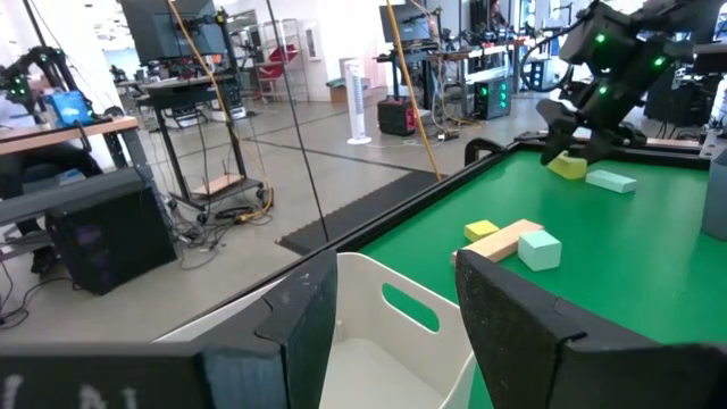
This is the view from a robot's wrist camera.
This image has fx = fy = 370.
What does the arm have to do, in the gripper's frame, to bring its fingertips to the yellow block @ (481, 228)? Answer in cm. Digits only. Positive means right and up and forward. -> (12.8, -12.0, 31.4)
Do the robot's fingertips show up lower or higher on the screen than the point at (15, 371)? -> higher
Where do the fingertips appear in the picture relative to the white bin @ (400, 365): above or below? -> above
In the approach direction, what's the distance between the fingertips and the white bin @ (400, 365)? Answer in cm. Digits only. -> 12.8
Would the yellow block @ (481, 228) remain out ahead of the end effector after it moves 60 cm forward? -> nope
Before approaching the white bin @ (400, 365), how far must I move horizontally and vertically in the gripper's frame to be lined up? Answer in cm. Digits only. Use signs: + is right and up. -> (1.6, -15.5)
